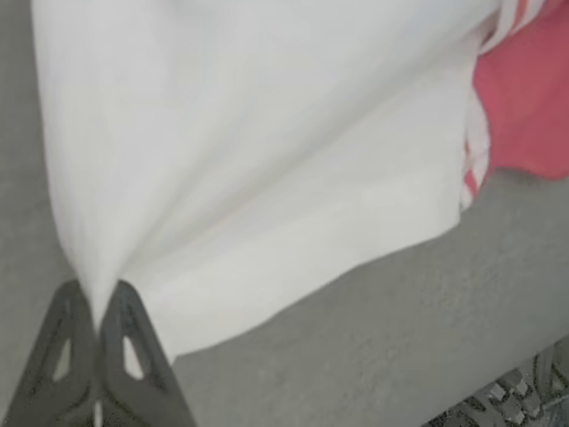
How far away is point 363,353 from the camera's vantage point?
0.684 ft

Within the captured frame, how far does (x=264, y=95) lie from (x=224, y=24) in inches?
0.60

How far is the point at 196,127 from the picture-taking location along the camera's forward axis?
114 millimetres

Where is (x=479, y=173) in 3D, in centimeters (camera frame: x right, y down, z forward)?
(5.2, -1.1, 19.4)

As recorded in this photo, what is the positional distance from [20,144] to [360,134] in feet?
0.259

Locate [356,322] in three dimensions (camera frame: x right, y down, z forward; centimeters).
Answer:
(2.1, 3.3, 20.0)

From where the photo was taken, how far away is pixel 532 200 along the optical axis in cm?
24.6

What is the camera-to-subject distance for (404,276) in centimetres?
20.8

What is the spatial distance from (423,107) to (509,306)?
125 mm

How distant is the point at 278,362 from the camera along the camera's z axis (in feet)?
0.595

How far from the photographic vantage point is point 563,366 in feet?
3.415

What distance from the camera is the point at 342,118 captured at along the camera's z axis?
141 millimetres

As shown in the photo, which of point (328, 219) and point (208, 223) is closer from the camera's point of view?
point (208, 223)

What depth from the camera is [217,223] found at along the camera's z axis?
13.2 cm

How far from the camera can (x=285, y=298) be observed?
0.150m

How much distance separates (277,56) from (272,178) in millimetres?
26

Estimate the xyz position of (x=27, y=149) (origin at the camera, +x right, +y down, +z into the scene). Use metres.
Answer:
(-0.049, -0.013, 0.114)
